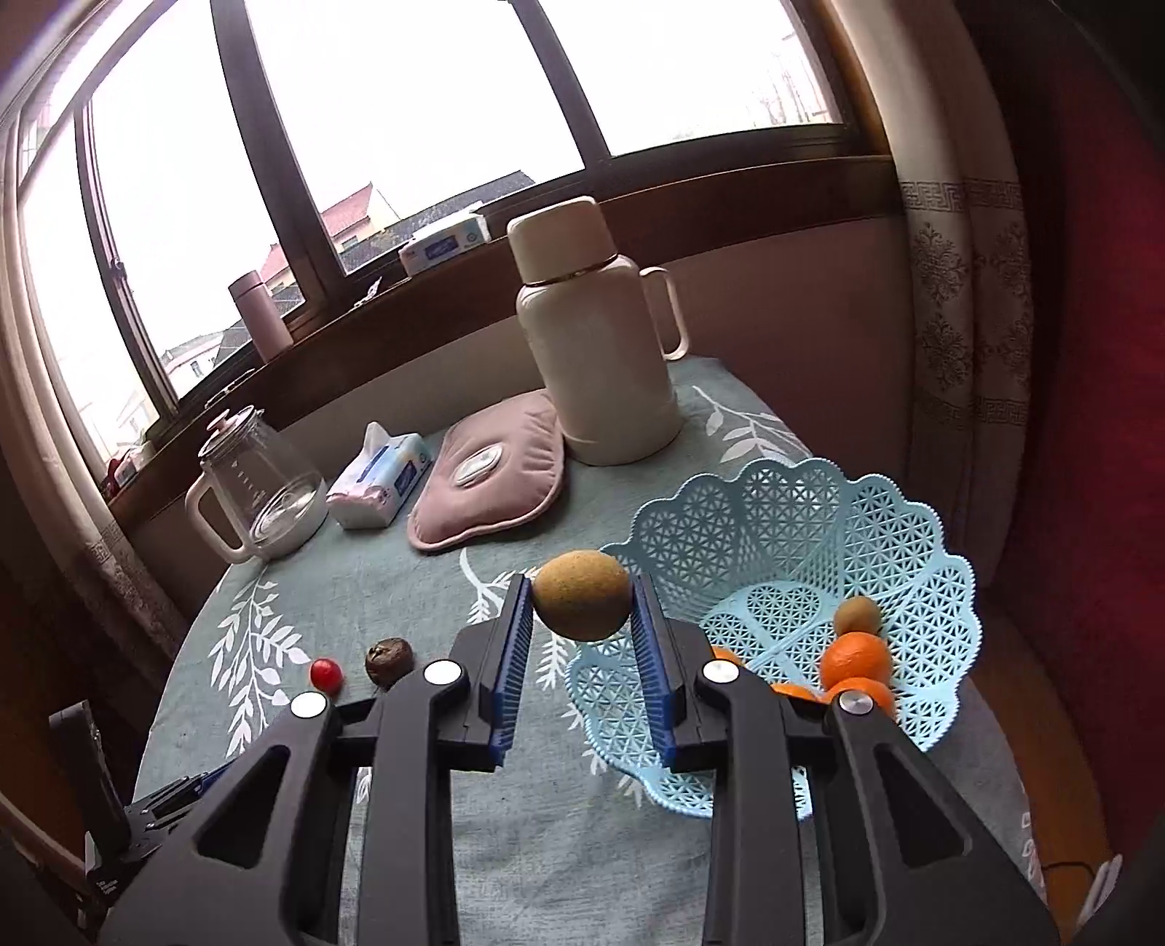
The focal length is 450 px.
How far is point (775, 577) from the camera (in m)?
0.264
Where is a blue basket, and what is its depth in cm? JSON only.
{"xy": [794, 539], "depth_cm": 26.4}
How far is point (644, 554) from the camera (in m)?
0.273
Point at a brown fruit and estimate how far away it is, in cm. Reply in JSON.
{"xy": [581, 595], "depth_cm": 11.0}
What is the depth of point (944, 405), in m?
0.622
